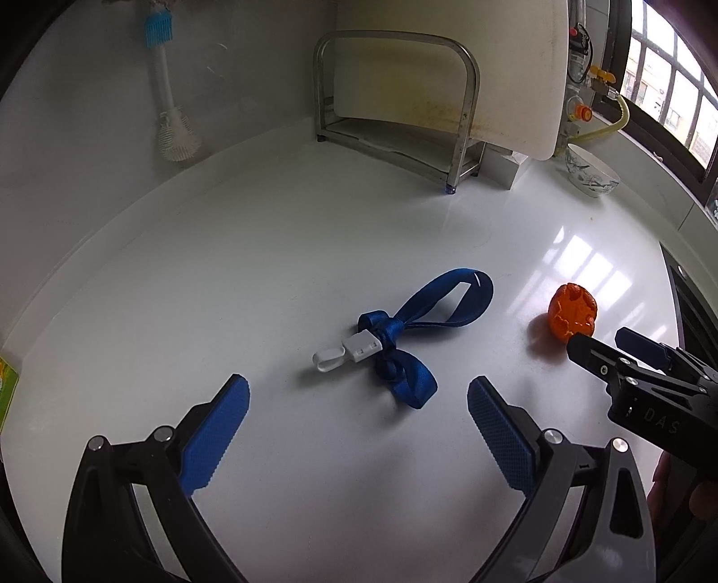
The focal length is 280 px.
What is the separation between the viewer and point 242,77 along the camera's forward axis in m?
0.215

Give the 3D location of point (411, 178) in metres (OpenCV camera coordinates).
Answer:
(0.060, -0.141, 0.289)

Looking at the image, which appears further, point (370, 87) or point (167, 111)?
point (370, 87)

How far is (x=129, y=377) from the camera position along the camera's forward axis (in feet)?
0.470

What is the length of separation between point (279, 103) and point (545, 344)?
38.7cm

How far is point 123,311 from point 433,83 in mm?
359

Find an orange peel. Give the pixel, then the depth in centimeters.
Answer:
(572, 314), 15.4 centimeters

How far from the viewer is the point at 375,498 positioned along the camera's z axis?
0.116 meters

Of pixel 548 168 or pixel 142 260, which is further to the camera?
pixel 548 168

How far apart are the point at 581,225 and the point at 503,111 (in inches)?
7.83

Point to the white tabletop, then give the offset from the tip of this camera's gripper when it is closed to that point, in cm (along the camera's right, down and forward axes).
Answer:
[225,278], offset (-10.5, -5.2, 6.7)

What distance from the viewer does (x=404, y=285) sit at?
19.7cm

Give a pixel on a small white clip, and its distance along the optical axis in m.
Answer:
(346, 352), 0.155 m

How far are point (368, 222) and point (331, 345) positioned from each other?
4.83 inches

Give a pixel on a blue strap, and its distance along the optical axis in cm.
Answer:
(390, 329), 15.5 cm

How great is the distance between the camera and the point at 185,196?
0.836 ft

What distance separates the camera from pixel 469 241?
229mm

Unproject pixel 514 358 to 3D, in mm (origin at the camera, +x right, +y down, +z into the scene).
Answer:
(105, 39, 163)

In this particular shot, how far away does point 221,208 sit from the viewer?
0.828ft

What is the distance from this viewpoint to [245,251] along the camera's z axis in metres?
0.215

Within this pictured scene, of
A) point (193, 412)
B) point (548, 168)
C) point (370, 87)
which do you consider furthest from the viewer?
point (548, 168)
